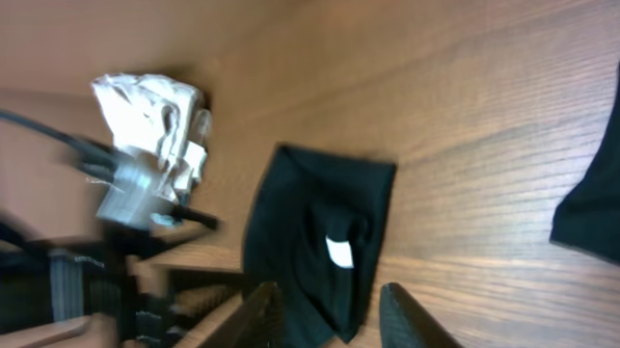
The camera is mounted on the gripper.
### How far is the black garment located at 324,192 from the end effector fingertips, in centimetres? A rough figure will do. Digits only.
32

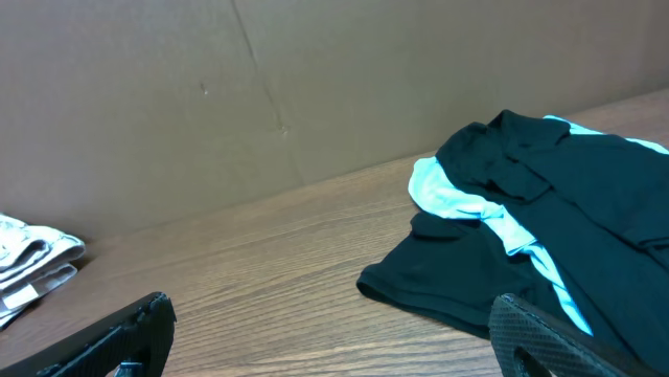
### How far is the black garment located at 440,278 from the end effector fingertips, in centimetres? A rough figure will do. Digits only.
26

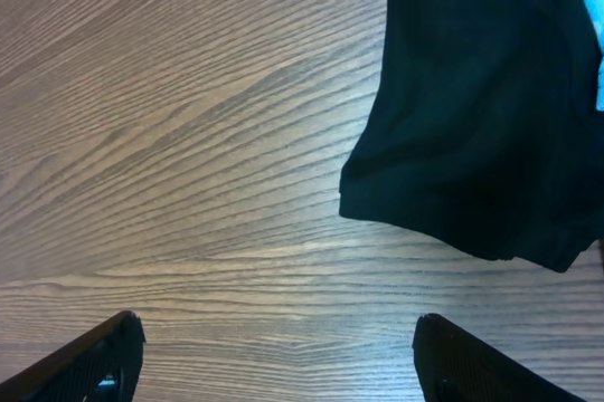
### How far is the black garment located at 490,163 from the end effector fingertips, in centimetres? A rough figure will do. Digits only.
16

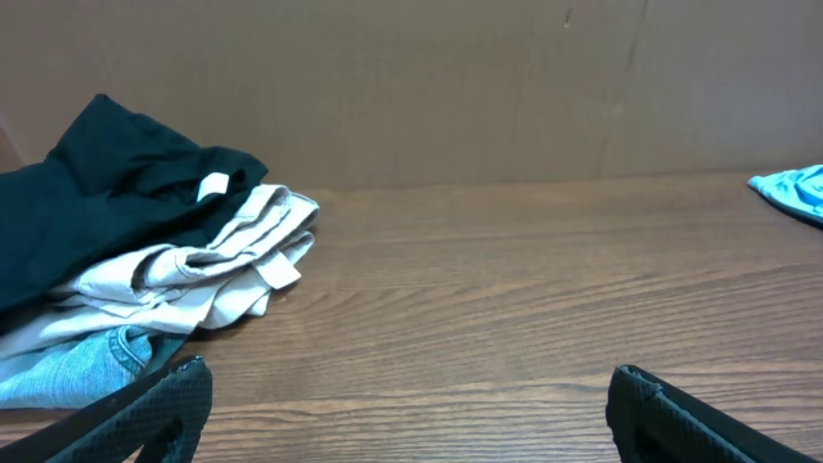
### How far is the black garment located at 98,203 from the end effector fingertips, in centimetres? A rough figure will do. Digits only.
36

